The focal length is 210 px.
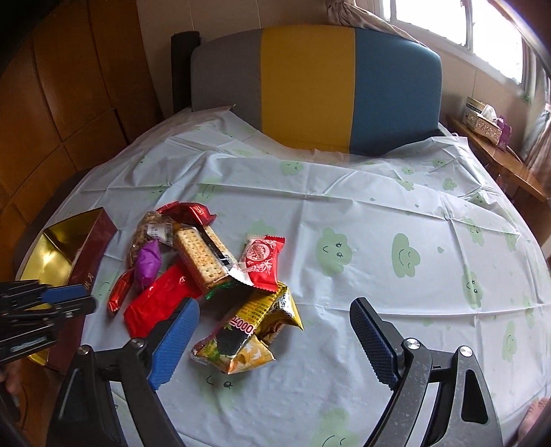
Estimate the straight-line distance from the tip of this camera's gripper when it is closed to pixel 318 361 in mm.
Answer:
94

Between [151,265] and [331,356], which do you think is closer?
[331,356]

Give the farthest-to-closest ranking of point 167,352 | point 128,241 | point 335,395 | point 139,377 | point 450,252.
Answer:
point 128,241
point 450,252
point 335,395
point 167,352
point 139,377

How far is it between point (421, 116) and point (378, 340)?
0.884 m

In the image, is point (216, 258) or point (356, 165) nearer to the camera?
point (216, 258)

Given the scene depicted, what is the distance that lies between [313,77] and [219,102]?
425 millimetres

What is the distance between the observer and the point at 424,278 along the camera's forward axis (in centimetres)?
21.1

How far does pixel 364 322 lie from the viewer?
0.089 meters

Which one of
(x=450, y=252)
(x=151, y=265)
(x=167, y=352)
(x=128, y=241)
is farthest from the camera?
(x=128, y=241)

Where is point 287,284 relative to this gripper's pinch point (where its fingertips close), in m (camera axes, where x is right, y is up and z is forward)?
(0.014, -0.011, 0.094)

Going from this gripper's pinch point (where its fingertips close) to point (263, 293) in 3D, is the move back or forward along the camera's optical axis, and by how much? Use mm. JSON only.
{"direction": "forward", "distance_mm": 60}

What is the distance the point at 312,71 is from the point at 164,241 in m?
0.781

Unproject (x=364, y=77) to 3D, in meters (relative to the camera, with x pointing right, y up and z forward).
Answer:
(0.332, 0.599, 0.553)

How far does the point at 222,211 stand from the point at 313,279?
16.1 cm

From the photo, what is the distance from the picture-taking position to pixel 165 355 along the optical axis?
0.223ft

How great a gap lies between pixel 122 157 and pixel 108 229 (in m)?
0.433

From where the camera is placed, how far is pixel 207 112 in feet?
2.255

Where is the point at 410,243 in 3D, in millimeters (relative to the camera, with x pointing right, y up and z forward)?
(185, -5, 243)

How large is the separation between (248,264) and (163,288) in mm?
100

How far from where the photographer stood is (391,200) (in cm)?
29.4

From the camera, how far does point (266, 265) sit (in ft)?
0.674

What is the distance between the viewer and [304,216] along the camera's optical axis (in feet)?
0.925

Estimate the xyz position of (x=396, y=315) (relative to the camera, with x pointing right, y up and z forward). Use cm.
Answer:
(13.1, -8.1, 18.9)

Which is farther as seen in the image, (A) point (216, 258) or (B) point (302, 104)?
(B) point (302, 104)

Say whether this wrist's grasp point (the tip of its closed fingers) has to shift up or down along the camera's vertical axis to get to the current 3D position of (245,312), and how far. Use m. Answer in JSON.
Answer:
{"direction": "down", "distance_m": 0.027}

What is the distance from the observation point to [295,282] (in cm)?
22.3

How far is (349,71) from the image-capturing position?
0.555 metres
